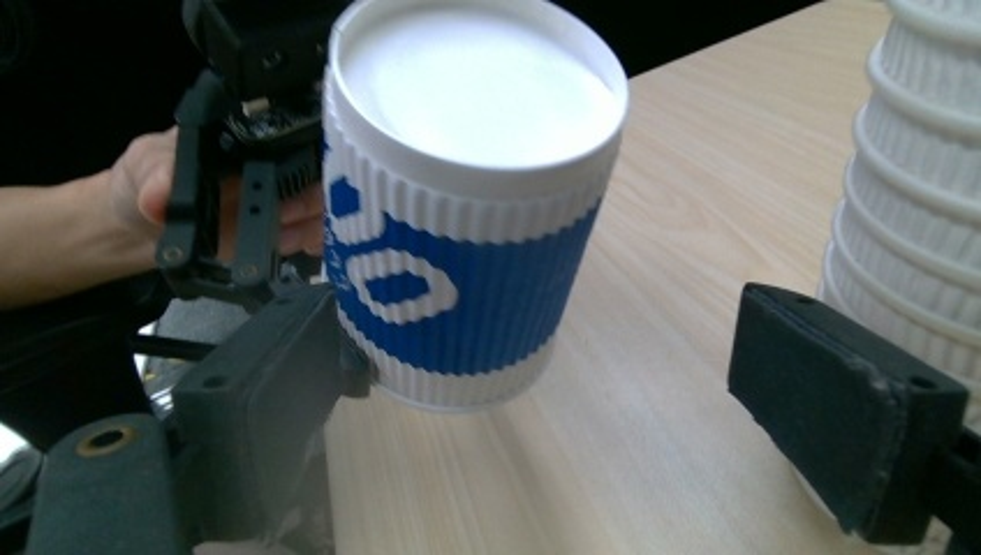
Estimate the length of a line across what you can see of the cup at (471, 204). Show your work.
Physical size ≈ 5.9 cm
Edges: (327, 204), (600, 204)
Size in pixels = 600 − 327 = 273 px
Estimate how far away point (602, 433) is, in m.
0.227
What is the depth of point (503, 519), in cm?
20.9
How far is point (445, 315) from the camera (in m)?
0.114
